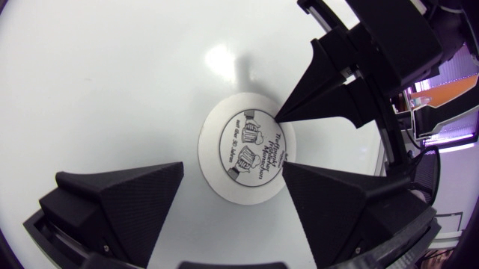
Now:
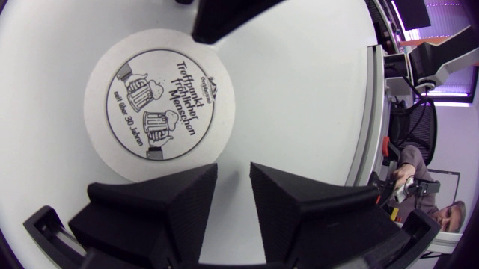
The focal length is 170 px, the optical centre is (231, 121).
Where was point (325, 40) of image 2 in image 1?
hidden
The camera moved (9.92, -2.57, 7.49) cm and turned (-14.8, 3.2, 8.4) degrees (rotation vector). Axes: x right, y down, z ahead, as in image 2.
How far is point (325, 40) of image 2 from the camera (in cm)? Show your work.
In image 1: hidden, so can't triangulate
Depth ~ 17.6 cm
